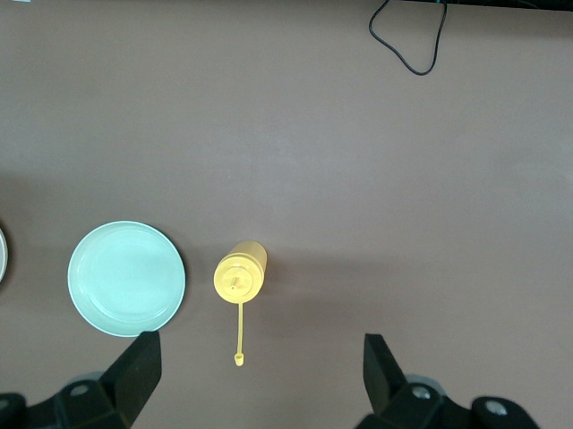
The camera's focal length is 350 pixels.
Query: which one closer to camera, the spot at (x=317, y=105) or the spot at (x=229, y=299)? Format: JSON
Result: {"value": "spot at (x=229, y=299)"}
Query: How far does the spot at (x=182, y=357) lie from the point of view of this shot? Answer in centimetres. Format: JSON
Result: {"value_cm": 61.0}
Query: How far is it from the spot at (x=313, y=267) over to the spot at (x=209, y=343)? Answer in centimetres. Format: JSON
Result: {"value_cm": 22.9}
